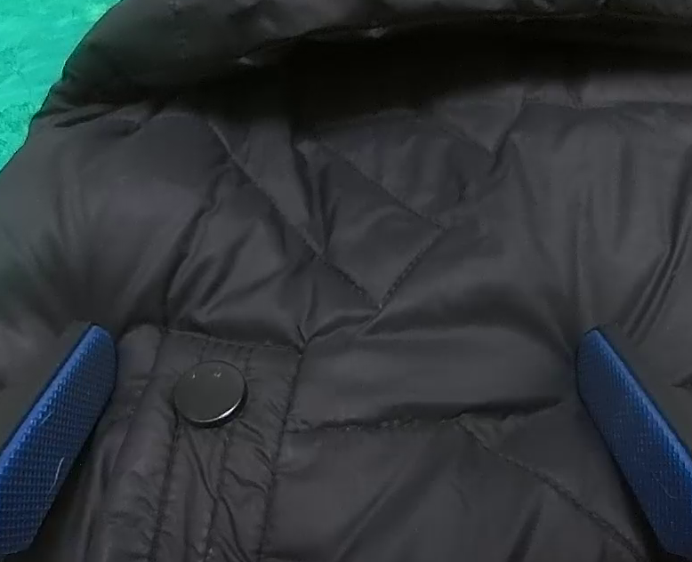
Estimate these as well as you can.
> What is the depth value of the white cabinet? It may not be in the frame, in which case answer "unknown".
unknown
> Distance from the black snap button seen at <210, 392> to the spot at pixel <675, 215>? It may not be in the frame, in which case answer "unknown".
about 12.3 cm
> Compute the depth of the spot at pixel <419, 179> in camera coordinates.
about 14.1 cm
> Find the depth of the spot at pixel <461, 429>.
about 10.6 cm
